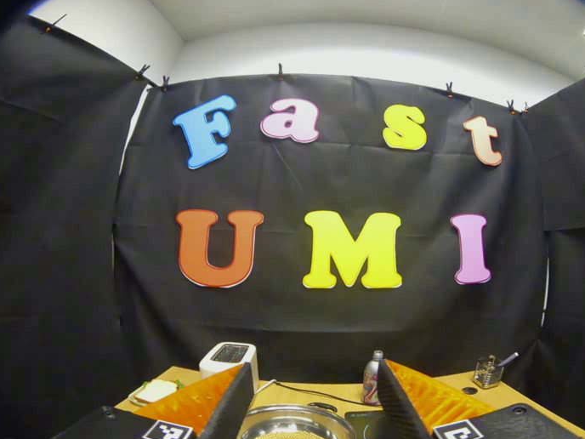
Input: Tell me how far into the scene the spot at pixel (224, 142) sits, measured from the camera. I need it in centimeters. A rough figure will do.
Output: 95 centimetres
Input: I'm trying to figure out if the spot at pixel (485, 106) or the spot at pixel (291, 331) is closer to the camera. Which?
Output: the spot at pixel (291, 331)
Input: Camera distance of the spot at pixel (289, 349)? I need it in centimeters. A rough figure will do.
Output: 81 centimetres
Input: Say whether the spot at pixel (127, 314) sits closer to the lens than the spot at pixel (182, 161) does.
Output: yes
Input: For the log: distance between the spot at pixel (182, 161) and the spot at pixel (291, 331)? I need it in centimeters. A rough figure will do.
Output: 78 centimetres
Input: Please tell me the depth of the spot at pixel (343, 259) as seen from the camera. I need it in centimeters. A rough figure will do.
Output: 88 centimetres
